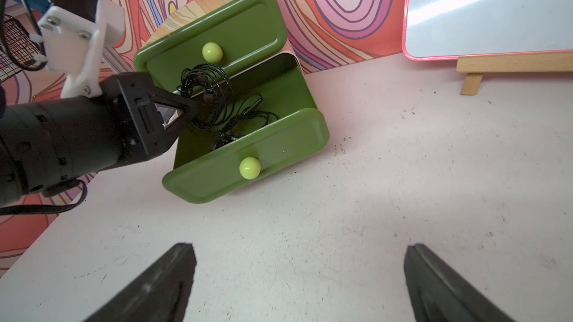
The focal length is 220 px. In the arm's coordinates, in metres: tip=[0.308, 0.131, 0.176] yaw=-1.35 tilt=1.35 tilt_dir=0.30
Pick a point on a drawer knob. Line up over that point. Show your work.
Drawer knob: pixel (249, 165)
Going straight down, the gripper lands: below the image
Gap right in the image ~ -0.091 m
Gap up in the image ~ 0.131 m
Image right, in the arm's axes = (cos(yaw), sin(yaw)) = (cos(-1.35), sin(-1.35)) = (0.219, -0.976)
Image up, in the arm's axes = (-sin(yaw), cos(yaw)) = (0.976, 0.219)
Move = gap right * image right + gap up * image up = -0.091 * (0.219, -0.976) + 0.131 * (0.976, 0.219) = (0.108, 0.118) m
New position = tip + move = (0.308, 0.131) + (0.108, 0.118) = (0.416, 0.249) m
Length of the move = sqrt(0.108**2 + 0.118**2) = 0.160 m
Lined up before the move (within 0.02 m)? 0.160 >= 0.02, so no
